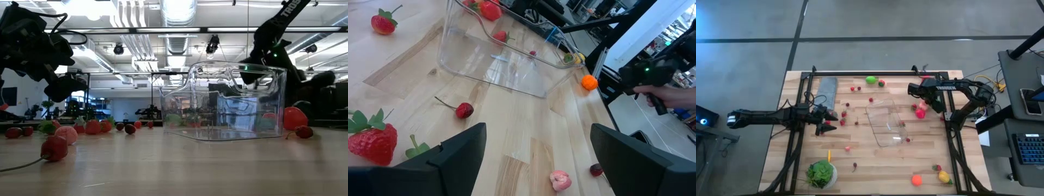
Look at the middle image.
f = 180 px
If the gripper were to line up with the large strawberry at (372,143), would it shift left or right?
left
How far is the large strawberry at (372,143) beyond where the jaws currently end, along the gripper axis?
about 1.5 centimeters
